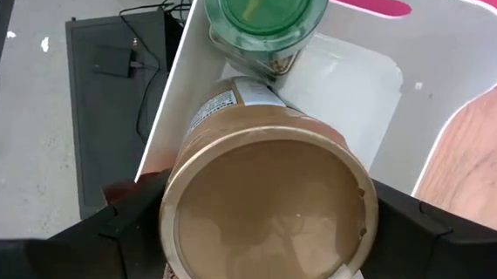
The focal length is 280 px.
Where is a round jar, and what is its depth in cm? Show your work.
Position in the image: (264, 7)
Opposite edges: (208, 22), (318, 22)
Size in pixels = 318 - 208 = 110 px
Physical size ≈ 3.8 cm
Depth = focal length * physical size / size in pixels = 280 * 3.8 / 110 = 9.7 cm
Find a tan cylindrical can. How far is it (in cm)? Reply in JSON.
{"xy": [268, 203], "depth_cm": 8.3}
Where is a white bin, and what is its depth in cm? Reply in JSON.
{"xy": [364, 81], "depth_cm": 19.3}
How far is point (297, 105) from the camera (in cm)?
20.1
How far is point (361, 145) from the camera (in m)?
0.196
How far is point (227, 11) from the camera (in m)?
0.098
